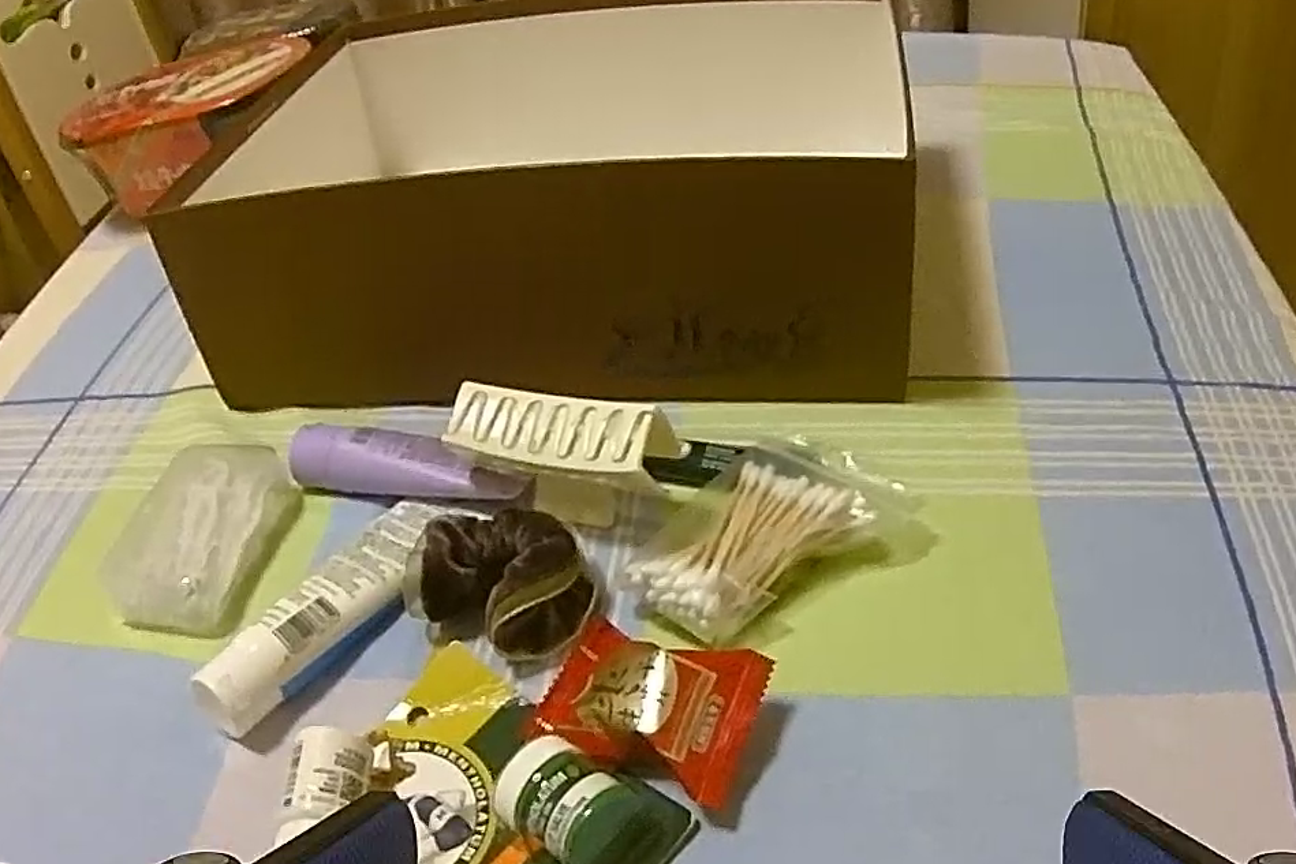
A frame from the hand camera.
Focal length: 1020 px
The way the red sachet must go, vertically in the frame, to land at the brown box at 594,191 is up.
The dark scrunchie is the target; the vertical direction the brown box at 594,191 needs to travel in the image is down.
